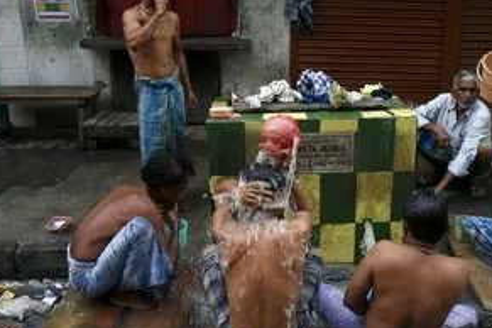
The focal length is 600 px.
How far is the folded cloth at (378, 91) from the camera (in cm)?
498.8
